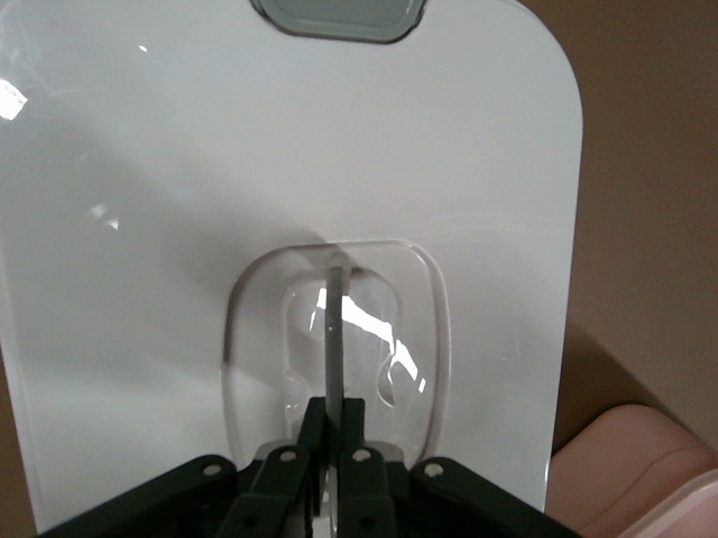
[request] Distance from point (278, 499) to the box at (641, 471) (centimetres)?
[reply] Roughly 39.8 centimetres
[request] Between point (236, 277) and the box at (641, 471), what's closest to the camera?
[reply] Point (236, 277)
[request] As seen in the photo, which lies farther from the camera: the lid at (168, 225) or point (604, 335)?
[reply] Point (604, 335)
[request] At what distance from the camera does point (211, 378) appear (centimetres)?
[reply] Roughly 16.4 centimetres
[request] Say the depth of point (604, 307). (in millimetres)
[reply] Roughly 435 millimetres
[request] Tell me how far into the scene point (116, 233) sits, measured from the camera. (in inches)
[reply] Roughly 5.7 inches
